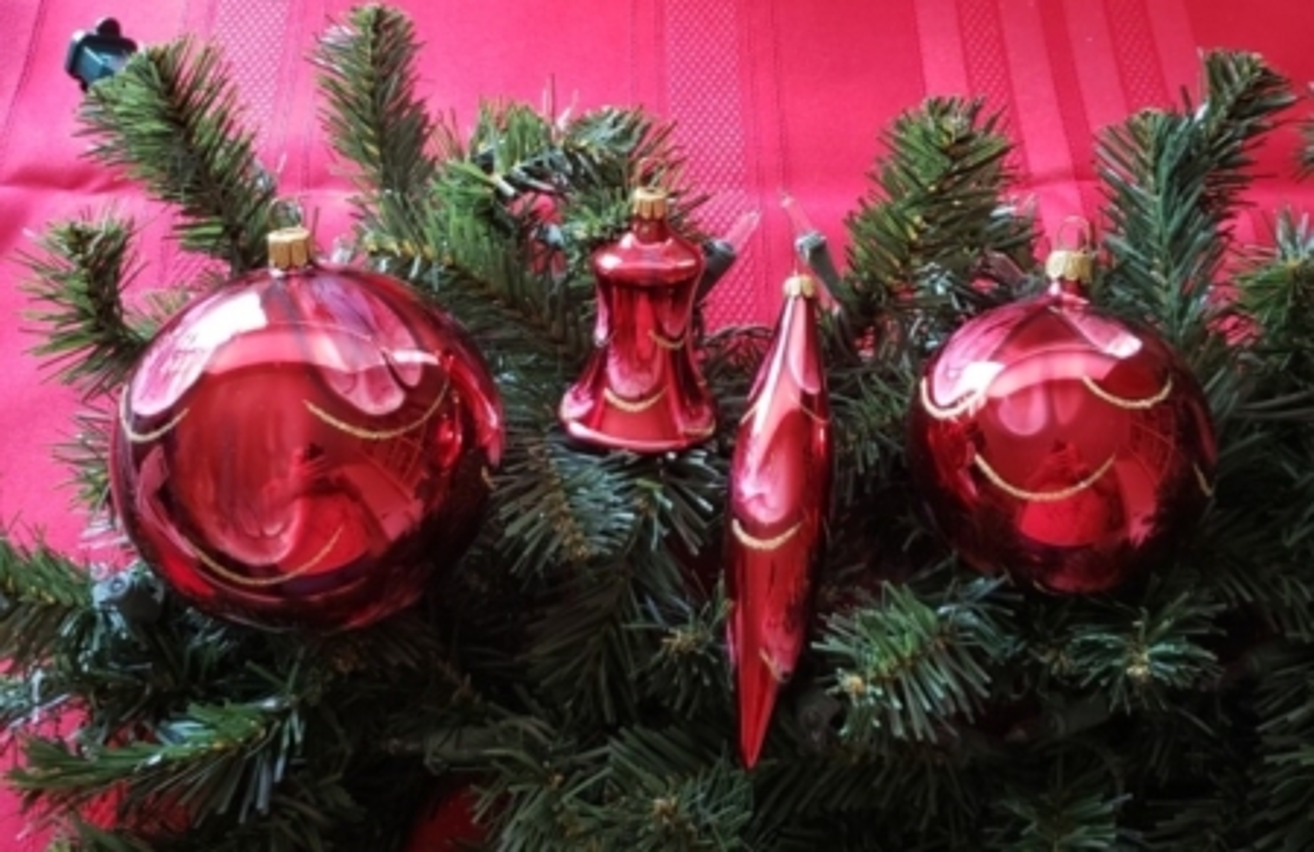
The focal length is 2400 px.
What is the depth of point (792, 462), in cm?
60.5
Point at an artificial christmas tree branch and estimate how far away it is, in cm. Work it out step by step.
Location: (932, 217)
Edge pixels: (906, 331), (976, 100)
Apparent span = √((976 − 906)² + (331 − 100)²) = 241 px
Actual span ≈ 6.5 cm
Depth = focal length × actual span / apparent span = 2400 × 6.5 / 241 = 64.7 cm
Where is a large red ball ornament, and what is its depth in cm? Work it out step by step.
Location: (305, 444)
Edge pixels: (132, 538), (477, 354)
Apparent span = √((477 − 132)² + (538 − 354)²) = 391 px
Actual span ≈ 9.6 cm
Depth = focal length × actual span / apparent span = 2400 × 9.6 / 391 = 58.9 cm
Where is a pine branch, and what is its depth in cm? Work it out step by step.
Location: (1184, 199)
Edge pixels: (1154, 319), (1224, 53)
Apparent span = √((1224 − 1154)² + (319 − 53)²) = 275 px
Actual span ≈ 7.7 cm
Depth = focal length × actual span / apparent span = 2400 × 7.7 / 275 = 67.2 cm
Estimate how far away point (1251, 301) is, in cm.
64.4
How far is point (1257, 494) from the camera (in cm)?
65.2
